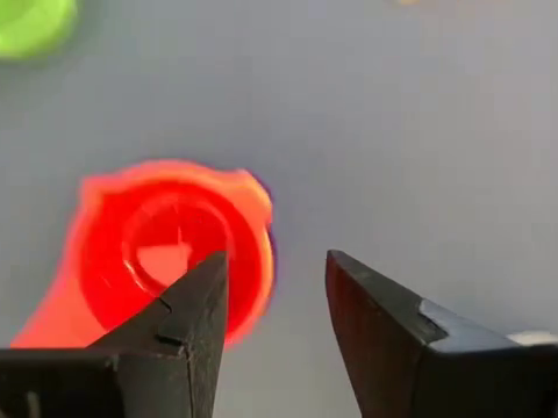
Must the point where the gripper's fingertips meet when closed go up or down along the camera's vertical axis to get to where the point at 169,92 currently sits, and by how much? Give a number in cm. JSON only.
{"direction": "up", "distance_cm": 7.7}

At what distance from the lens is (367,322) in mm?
78

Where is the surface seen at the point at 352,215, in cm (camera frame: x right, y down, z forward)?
(3.8, 0.3, 20.3)

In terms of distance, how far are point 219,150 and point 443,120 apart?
11.9 centimetres

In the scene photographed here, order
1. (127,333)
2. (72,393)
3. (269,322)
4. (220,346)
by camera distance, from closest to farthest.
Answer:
(72,393), (127,333), (220,346), (269,322)

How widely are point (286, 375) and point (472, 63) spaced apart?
0.635ft

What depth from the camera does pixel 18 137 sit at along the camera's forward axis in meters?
0.174

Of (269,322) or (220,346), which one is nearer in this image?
(220,346)

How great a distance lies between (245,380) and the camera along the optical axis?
0.664 ft

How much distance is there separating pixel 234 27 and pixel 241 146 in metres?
0.059

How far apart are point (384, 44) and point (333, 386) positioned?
18.4cm

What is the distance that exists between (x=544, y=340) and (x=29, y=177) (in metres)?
0.293

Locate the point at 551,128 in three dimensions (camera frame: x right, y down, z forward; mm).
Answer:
(147, -44, 215)

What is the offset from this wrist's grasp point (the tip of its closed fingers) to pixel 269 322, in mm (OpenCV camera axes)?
(-8, 41, 92)

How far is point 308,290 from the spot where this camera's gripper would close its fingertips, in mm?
97

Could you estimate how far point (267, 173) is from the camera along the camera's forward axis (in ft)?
0.637

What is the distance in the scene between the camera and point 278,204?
196mm

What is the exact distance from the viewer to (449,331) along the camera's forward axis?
0.210 feet

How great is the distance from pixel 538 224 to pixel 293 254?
0.453 feet

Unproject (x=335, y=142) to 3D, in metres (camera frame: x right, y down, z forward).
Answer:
(0.028, -0.035, 0.198)

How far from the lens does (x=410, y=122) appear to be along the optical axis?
0.203 m

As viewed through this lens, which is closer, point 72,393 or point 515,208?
point 72,393

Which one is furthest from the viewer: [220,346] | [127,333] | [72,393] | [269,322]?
[269,322]

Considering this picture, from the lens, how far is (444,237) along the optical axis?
21.2cm

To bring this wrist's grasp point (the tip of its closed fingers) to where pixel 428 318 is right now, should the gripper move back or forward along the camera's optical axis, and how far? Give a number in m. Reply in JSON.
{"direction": "back", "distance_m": 0.042}

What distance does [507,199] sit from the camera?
0.705 ft
